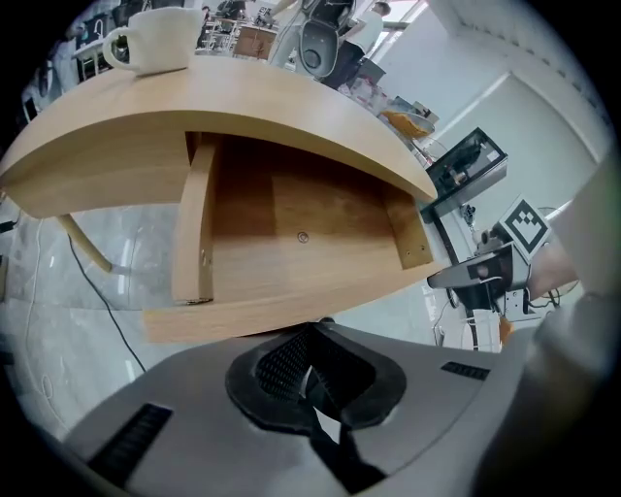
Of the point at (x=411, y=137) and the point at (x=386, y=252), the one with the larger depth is the point at (x=411, y=137).
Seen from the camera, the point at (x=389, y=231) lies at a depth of 29.2 cm.
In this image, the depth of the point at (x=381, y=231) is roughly 27.8 cm.
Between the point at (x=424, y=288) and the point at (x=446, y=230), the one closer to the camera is the point at (x=424, y=288).
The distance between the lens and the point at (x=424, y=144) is 168.0 cm.
